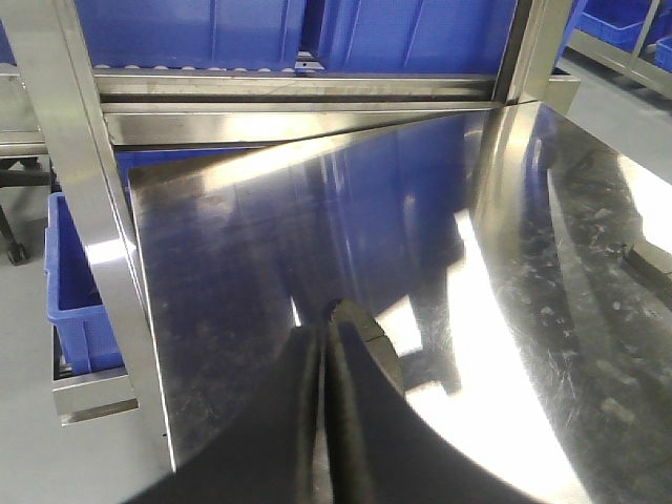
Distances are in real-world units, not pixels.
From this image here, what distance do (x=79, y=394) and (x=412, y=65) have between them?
79.2cm

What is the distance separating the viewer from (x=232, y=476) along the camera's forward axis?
63mm

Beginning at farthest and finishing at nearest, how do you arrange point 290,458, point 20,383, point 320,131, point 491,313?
point 20,383
point 320,131
point 491,313
point 290,458

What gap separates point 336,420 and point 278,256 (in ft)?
1.396

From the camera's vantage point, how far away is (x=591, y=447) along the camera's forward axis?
0.369m

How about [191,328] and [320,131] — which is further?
[320,131]

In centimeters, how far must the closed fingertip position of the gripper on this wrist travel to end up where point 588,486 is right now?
31.9

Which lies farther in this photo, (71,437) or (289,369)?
(71,437)

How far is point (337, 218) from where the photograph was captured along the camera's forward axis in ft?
1.858

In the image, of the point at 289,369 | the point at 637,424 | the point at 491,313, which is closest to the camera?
the point at 289,369

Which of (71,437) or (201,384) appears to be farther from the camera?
(71,437)

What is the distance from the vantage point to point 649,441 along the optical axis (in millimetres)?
374

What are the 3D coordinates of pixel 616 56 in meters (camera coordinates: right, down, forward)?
(1.657, -0.980, 2.972)

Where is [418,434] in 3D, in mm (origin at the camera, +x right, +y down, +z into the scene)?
(13, 29, 74)

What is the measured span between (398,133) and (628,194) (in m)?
0.290

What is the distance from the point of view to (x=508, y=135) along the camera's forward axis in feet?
2.372

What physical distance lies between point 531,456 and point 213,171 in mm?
448

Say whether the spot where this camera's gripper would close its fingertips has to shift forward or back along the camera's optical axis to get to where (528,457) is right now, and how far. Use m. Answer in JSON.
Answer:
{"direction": "forward", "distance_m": 0.241}

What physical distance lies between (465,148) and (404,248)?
23.3 centimetres

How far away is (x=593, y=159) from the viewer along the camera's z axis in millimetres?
682

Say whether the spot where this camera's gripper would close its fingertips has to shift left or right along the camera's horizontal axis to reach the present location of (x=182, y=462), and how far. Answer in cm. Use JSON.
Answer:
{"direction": "left", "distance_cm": 9.6}

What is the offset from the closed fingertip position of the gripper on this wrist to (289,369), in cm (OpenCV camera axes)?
(-0.7, -0.5, -2.7)

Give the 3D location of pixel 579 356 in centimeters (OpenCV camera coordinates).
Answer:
(20.9, 10.5, 43.1)

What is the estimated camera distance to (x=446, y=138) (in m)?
0.716

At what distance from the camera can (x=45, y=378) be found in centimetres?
128.4

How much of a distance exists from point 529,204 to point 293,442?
58.2cm

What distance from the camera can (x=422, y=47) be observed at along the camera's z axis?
2.581 feet
